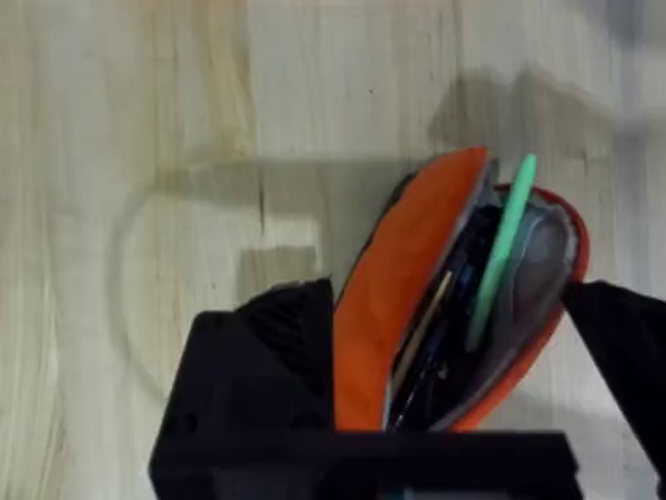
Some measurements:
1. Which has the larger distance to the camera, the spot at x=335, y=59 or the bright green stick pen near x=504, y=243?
the spot at x=335, y=59
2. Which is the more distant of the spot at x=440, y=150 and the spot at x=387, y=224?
the spot at x=440, y=150
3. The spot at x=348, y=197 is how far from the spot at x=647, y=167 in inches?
7.6 in
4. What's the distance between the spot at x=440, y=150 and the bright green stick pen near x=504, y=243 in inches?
3.2 in
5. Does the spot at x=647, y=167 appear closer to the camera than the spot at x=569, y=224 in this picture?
no
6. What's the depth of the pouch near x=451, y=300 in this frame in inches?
11.3 in
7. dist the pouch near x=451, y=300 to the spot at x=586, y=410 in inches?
5.2 in
